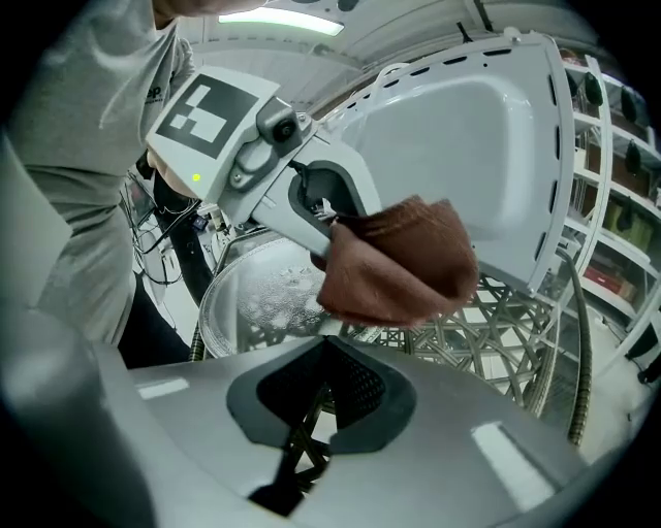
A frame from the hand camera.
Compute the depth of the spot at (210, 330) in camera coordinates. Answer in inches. about 5.3 in
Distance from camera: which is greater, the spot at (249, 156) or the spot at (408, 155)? the spot at (408, 155)
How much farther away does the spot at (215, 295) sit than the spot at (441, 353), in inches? about 2.9 in
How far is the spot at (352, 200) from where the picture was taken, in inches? about 5.1 in
